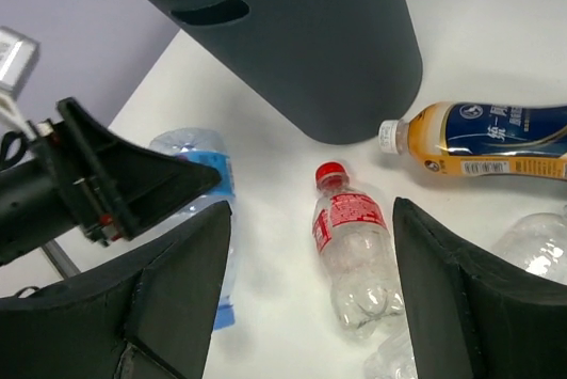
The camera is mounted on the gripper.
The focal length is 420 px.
**Question:** Tell me the sideways offset of the red cap at (331, 168) relative to the end effector. In centimetres, please. Digits only. Use signs: + is right.
**Answer:** 1.2

**Question:** Would a 8 cm advance of the TCP along its approach vector fall short of the red cap at (331, 168)? True or false?
**Answer:** true

**Question:** Is the bottle at (351, 233) still farther away than 20 cm along the line the tool tip is pointing? True or false?
**Answer:** false

**Question:** Does the bottle at (351, 233) lie on the left-hand or right-hand side of the gripper?
**Answer:** right

